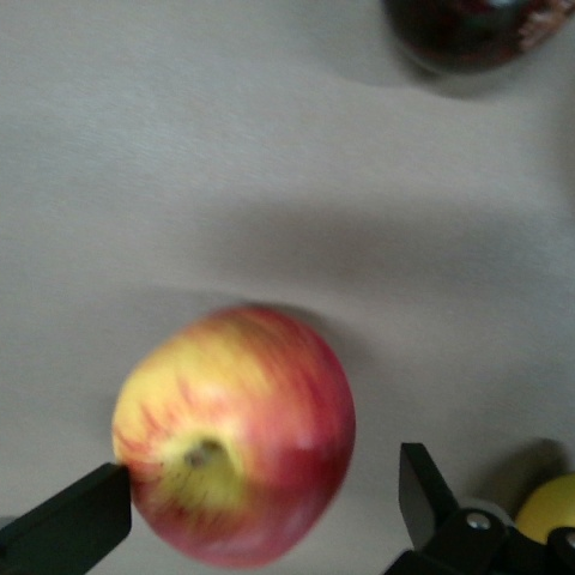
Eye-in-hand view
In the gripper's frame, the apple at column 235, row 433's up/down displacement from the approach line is 1.0 inches up.
